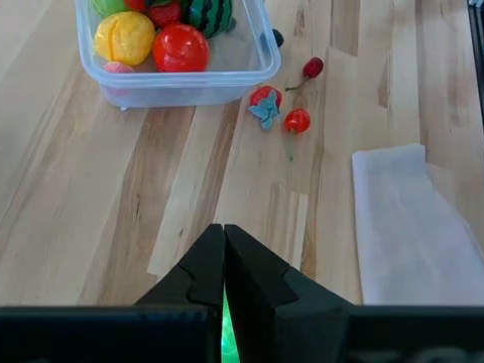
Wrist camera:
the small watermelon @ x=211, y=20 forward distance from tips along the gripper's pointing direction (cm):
27
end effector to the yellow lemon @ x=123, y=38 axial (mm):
238
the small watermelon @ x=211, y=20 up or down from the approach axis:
up
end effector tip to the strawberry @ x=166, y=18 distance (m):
0.29
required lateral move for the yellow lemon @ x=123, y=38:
left
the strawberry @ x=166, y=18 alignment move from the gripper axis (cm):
4 to the left / 10 up
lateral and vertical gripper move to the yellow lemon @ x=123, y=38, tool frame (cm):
8 to the left / 8 up
